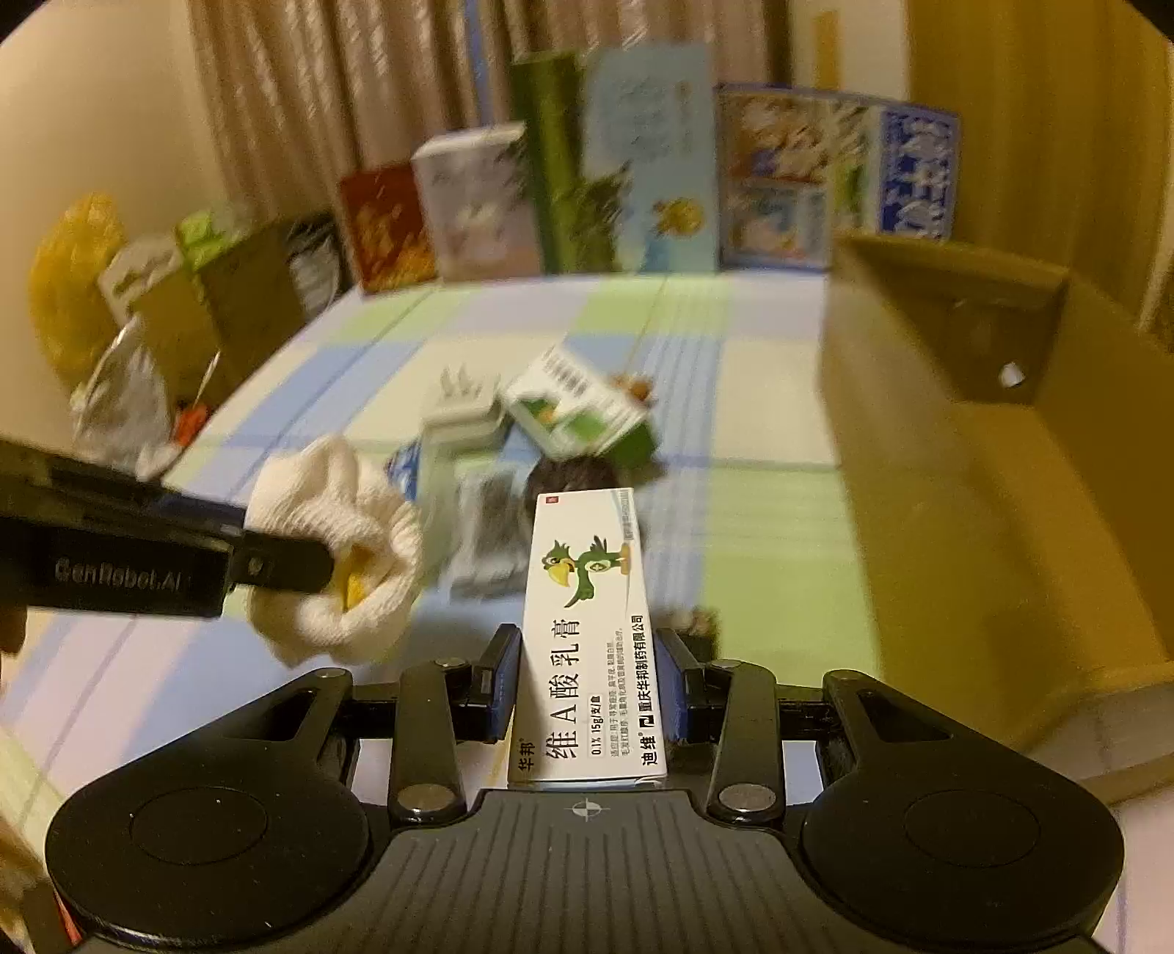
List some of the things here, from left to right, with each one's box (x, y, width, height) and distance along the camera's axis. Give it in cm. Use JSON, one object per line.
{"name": "brown cardboard box", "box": [134, 224, 171, 185], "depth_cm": 103.1}
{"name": "white box", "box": [412, 123, 130, 158], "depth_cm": 54.3}
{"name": "white plug adapter", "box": [422, 365, 86, 89], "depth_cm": 36.2}
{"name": "clear plastic packet", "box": [450, 468, 78, 130], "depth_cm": 27.5}
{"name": "green white box", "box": [501, 346, 155, 121], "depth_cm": 33.9}
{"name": "white box", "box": [508, 488, 158, 296], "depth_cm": 12.3}
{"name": "dark brown round object", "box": [523, 456, 96, 67], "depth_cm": 28.1}
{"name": "light blue book", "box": [577, 44, 141, 228], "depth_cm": 51.9}
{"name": "blue picture book", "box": [718, 84, 242, 185], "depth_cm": 48.1}

